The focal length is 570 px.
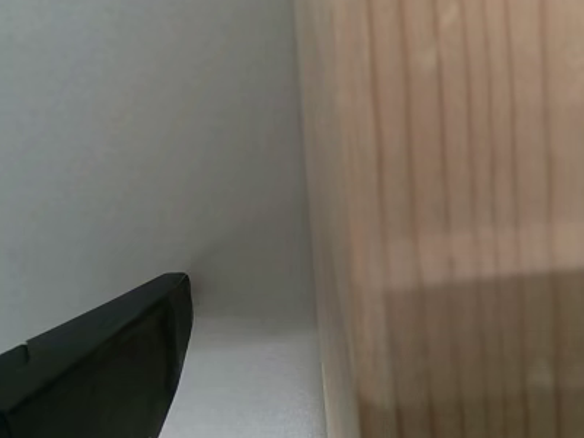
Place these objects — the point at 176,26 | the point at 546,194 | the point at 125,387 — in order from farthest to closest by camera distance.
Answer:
the point at 176,26, the point at 125,387, the point at 546,194

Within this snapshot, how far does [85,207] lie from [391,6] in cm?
8.5

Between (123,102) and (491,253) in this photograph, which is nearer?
(491,253)

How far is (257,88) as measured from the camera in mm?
114

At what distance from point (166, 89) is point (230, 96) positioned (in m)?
0.012

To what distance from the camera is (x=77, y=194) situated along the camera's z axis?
11.6cm

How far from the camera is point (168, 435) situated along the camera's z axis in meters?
0.120

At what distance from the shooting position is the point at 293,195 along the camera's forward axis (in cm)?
11.6

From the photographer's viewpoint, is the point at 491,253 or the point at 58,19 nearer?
the point at 491,253

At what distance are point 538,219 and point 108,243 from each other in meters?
0.088

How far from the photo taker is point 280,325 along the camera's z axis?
119mm

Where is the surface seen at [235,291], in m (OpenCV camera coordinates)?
(-0.011, 0.015, 0.118)

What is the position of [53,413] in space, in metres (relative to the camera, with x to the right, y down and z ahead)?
(-0.027, 0.022, 0.069)

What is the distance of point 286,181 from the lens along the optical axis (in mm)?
116

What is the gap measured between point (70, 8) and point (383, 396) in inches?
3.80

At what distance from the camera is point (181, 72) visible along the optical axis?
4.47 inches

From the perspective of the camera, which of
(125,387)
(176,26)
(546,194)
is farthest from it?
(176,26)

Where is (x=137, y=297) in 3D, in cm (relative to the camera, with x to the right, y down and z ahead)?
(-2.5, 1.3, 9.5)

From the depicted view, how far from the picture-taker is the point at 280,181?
116mm

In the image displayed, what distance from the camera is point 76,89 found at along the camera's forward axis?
0.374 feet

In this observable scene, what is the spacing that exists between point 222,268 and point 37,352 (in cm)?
4.6

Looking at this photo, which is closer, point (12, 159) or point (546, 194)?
point (546, 194)
